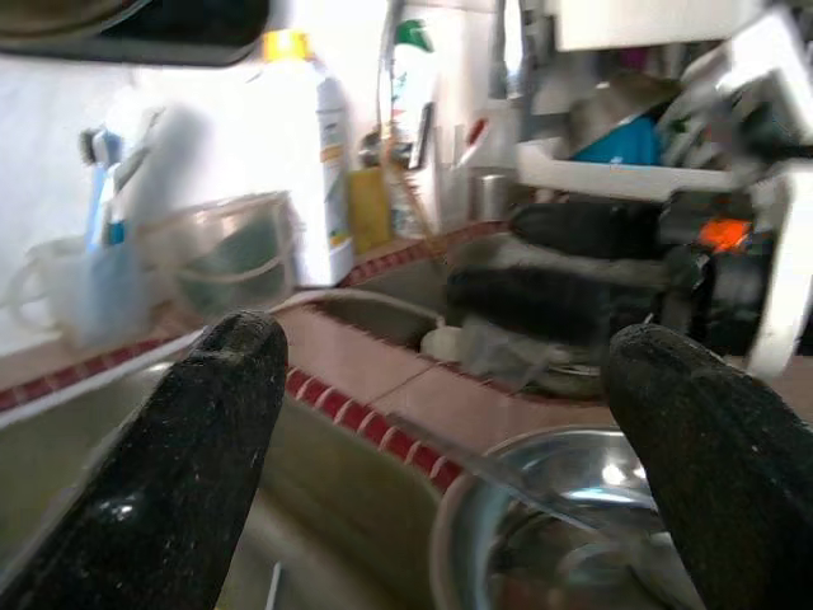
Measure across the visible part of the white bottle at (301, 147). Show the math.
Actual size ≈ 22.7 cm
Edges: (292, 31), (312, 285)
Size in the image = √((312 - 292)² + (285 - 31)²) = 255 px
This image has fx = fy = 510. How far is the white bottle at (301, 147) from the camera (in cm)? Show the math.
Depth = focal length · actual size / size in the image = 510 · 22.7 / 255 = 45.4 cm
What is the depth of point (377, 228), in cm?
62.8
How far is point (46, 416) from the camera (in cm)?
34.7
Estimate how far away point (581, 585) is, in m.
0.20
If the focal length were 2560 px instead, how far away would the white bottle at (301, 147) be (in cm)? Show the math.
Depth = focal length · actual size / size in the image = 2560 · 22.7 / 255 = 227.9 cm
